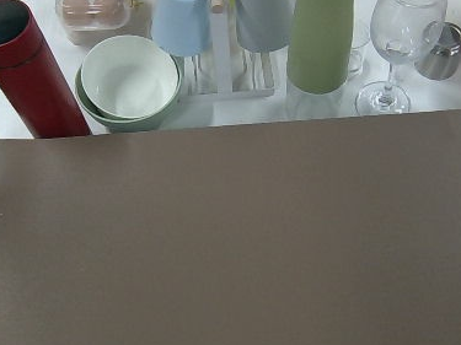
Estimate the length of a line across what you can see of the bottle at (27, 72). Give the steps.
True size ≈ 6.1 cm
Edge pixels: (0, 87), (55, 58)
Size in the image = √((55 − 0)² + (87 − 58)²) = 62 px
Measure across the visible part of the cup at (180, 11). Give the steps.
True size ≈ 6.5 cm
Edge pixels: (154, 11), (208, 11)
Size in the image = 208 − 154 = 54 px
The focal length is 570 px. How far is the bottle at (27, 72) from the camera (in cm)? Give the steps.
Depth = focal length × true size ÷ size in the image = 570 × 6.1 ÷ 62 = 56.1 cm
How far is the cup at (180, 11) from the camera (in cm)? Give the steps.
Depth = focal length × true size ÷ size in the image = 570 × 6.5 ÷ 54 = 68.6 cm
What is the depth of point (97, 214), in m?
0.577
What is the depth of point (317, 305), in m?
0.524
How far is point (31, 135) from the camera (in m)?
0.696
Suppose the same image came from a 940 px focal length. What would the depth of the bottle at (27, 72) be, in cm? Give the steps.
Depth = focal length × true size ÷ size in the image = 940 × 6.1 ÷ 62 = 92.5 cm
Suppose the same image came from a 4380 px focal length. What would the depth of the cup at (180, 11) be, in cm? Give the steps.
Depth = focal length × true size ÷ size in the image = 4380 × 6.5 ÷ 54 = 527.2 cm
